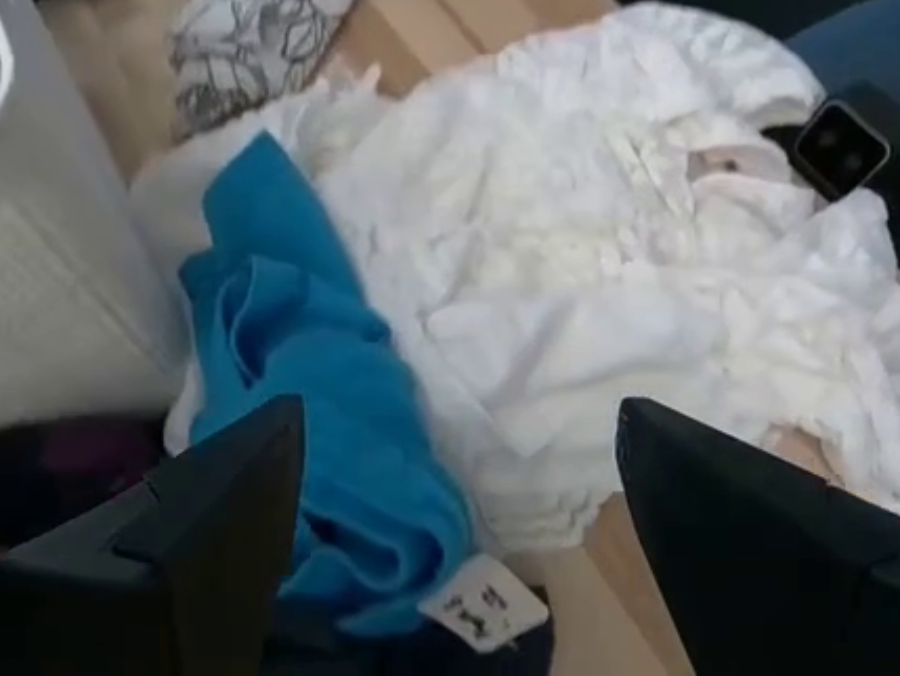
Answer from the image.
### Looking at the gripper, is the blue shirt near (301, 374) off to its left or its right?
left

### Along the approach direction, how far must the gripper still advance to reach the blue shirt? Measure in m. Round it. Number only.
0.14

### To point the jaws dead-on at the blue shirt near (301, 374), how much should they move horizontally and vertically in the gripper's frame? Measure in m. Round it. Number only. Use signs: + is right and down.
-0.05, 0.06

